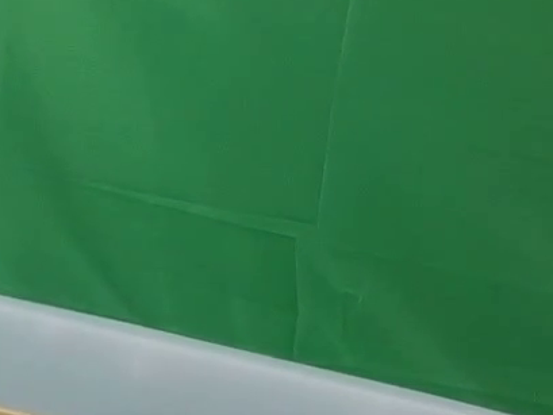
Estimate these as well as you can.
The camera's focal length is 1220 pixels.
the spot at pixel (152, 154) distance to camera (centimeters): 66.8
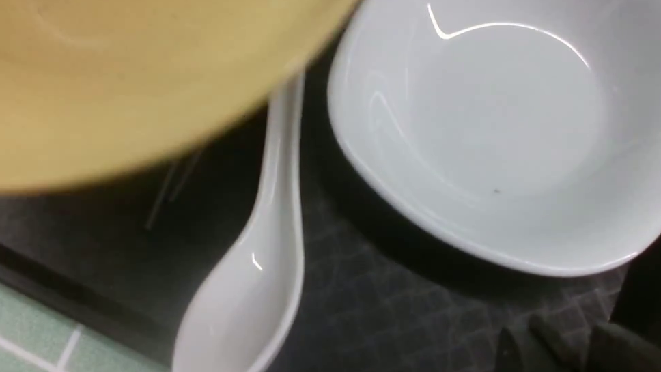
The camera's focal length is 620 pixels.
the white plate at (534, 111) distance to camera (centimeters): 24.5
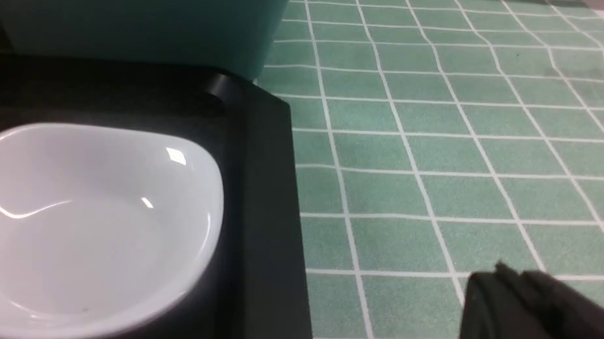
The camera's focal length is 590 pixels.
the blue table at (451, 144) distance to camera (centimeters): 39.2
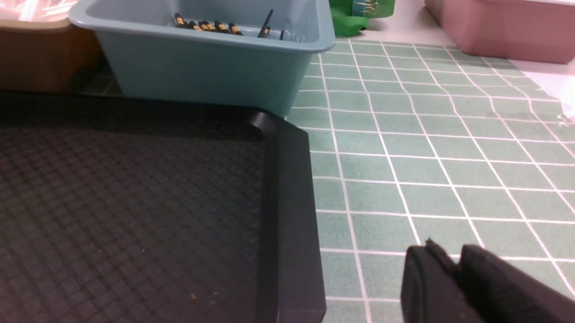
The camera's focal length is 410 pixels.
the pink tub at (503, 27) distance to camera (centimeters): 59.3
